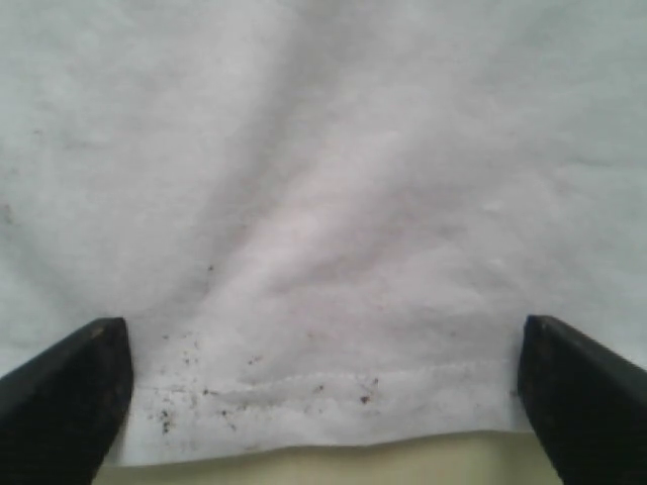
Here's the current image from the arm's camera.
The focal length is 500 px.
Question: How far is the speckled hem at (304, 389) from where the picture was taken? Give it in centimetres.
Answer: about 11.9 cm

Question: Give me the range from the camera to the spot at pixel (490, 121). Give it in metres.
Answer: about 0.109 m

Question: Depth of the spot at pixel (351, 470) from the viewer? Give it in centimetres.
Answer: about 12.1 cm

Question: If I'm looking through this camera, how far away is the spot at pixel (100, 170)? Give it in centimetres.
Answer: about 11.2 cm

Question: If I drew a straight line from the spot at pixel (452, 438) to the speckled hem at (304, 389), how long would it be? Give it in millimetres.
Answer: about 37 mm

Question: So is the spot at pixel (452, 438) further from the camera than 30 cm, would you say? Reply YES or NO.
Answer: NO

